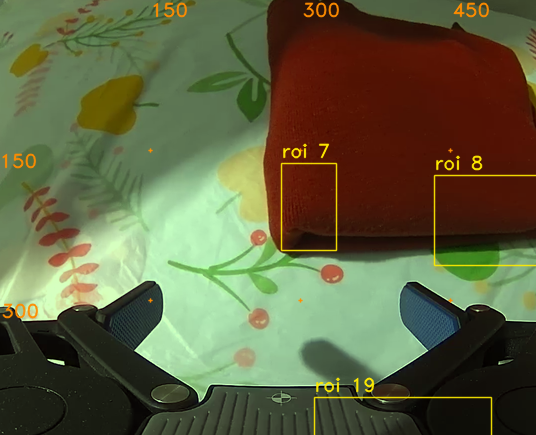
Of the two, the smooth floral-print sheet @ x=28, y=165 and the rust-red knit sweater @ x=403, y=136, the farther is the smooth floral-print sheet.
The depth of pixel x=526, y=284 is 0.23 m.
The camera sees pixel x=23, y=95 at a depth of 0.35 m.
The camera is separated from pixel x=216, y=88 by 0.33 m.
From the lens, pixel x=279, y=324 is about 0.23 m away.
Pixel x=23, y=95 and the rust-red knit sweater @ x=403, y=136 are 0.41 m apart.
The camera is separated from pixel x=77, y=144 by 0.31 m.
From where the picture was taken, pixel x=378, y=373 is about 0.21 m away.
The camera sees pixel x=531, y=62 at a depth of 0.35 m.
